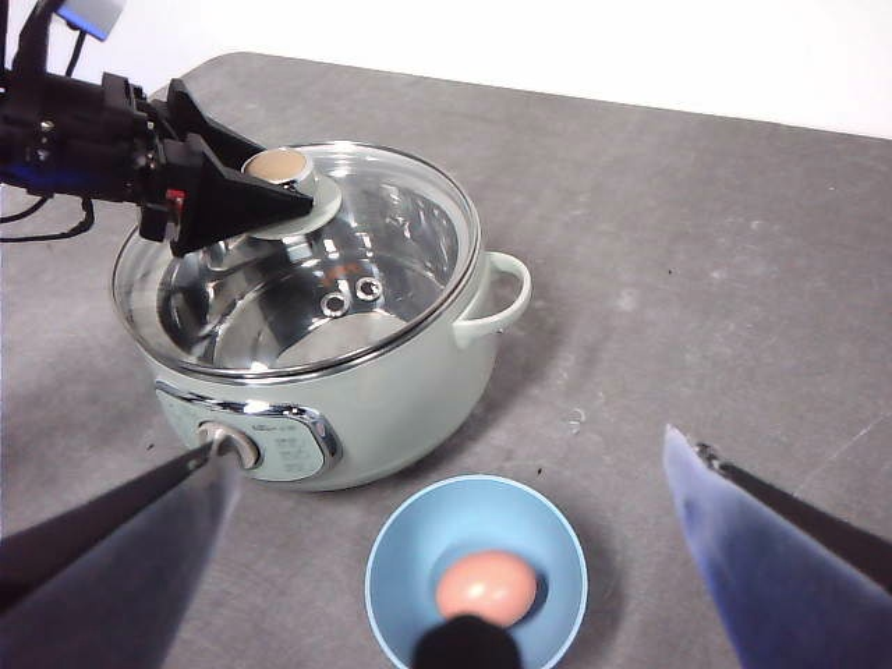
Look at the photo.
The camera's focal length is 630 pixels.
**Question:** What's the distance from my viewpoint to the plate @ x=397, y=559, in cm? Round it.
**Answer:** 37 centimeters.

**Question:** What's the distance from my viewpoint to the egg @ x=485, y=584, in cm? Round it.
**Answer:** 36 centimeters.

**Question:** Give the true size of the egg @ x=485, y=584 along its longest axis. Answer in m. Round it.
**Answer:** 0.05 meters.

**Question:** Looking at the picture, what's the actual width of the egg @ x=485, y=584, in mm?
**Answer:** 36 millimeters.

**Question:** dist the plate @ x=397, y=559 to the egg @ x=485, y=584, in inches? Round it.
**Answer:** 2 inches.

